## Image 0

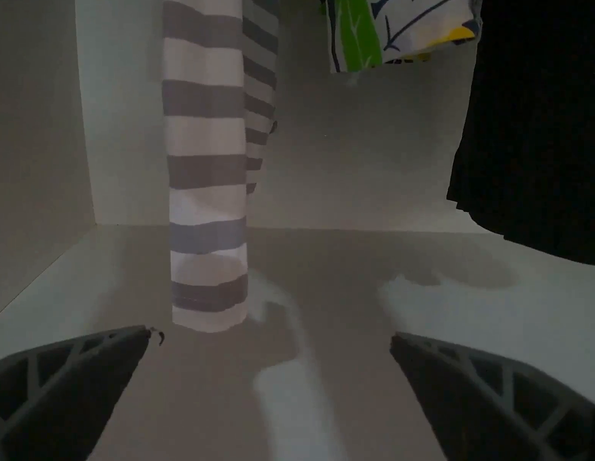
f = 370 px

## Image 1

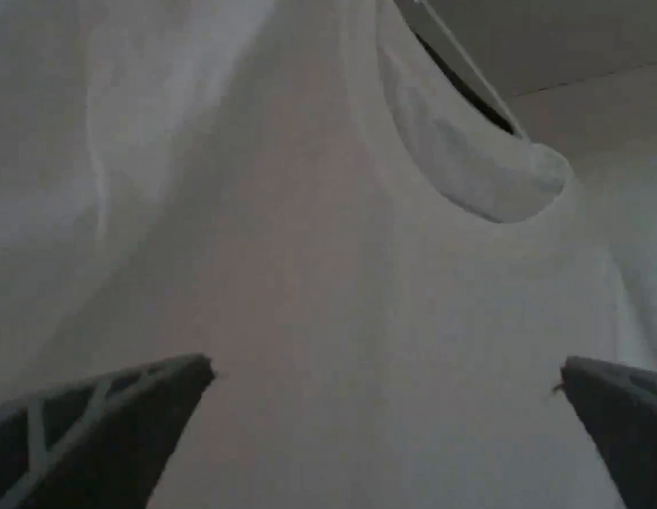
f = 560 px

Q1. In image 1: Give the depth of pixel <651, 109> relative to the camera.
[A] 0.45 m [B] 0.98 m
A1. [A] 0.45 m

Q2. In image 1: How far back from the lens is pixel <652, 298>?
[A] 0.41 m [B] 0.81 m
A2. [A] 0.41 m

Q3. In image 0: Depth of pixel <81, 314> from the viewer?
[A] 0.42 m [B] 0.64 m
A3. [A] 0.42 m

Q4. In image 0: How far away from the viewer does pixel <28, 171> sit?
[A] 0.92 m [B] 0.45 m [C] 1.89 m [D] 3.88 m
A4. [B] 0.45 m

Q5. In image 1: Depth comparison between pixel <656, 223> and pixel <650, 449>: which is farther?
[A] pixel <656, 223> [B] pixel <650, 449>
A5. [A] pixel <656, 223>

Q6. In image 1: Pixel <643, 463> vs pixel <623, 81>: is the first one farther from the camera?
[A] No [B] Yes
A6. [A] No

